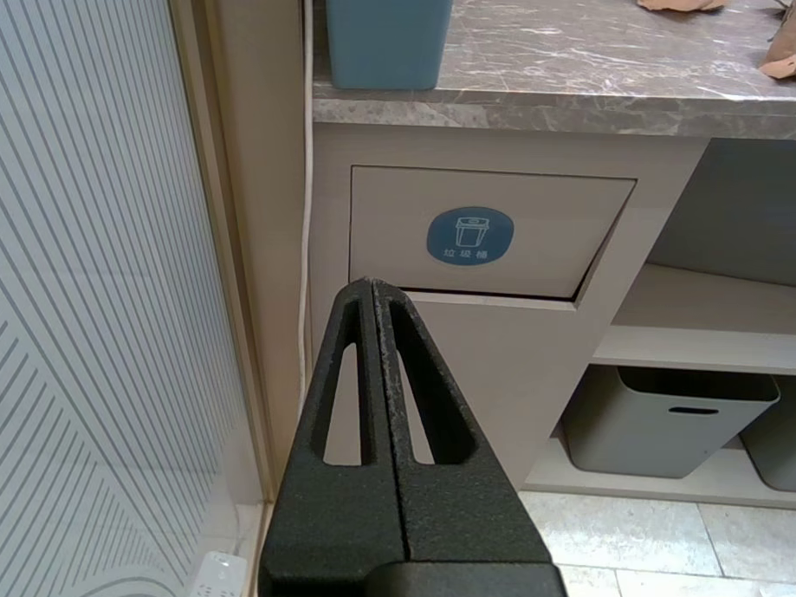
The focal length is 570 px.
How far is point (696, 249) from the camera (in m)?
0.919
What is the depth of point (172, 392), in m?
0.484
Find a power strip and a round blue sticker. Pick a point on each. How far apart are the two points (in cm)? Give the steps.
Power strip: at (220, 579), depth ≈ 71.3 cm
Round blue sticker: at (470, 232), depth ≈ 67.8 cm
Offset in the image plane ≈ 53.1 cm
Depth offset = 71.3 − 67.8 = 3.5 cm
Straight-line distance = √(offset in the image plane² + depth offset²) = √(53.1² + 3.5²) = 53.2 cm
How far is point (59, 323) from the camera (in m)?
0.293
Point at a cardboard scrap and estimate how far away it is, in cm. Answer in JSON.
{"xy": [786, 63], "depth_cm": 51.9}
